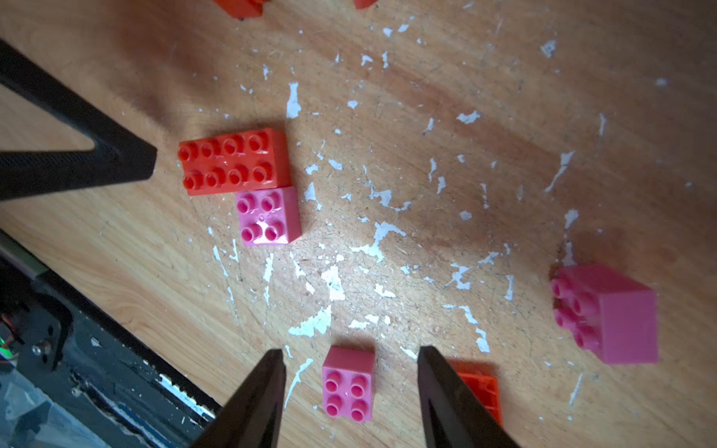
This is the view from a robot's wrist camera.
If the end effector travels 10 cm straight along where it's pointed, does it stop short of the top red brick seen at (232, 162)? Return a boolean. False
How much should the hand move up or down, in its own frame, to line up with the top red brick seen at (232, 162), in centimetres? up by 4.8
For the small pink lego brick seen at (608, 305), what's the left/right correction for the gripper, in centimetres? right by 11.1
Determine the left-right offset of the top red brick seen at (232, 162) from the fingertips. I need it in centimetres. left by 7.3
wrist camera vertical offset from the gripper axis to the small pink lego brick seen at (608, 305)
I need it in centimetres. up by 0.8
